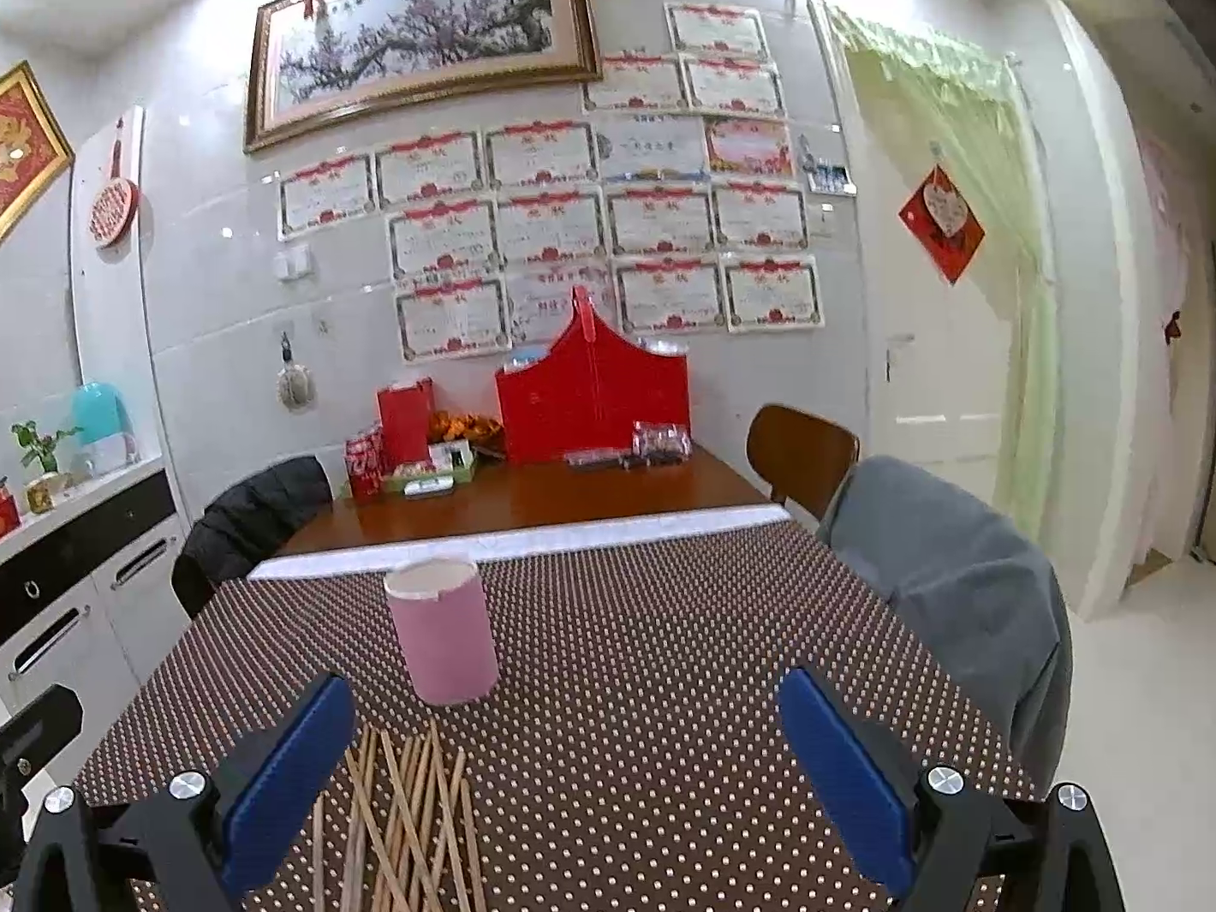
The depth at the pink cup is 39.4 cm.
The longest measurement of the pink cup is around 12.6 cm.
In the real scene, the pink cup seen at 438,603 and the grey garment seen at 980,595 are separated by 52.6 cm, point to point.
